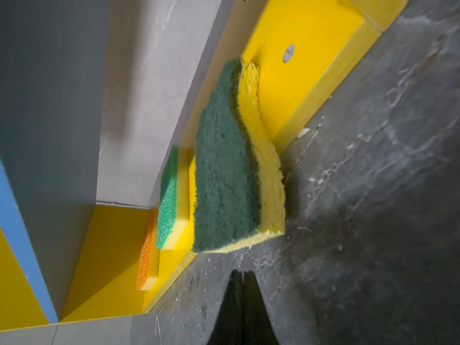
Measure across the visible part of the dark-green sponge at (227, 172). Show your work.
True span ≈ 11.1 cm
Opposite edges: (226, 244), (231, 60)
Apparent span = √((231 - 226)² + (244 - 60)²) = 184 px
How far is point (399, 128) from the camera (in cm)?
7.2
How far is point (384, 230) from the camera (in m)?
0.070
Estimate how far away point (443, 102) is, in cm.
6.3
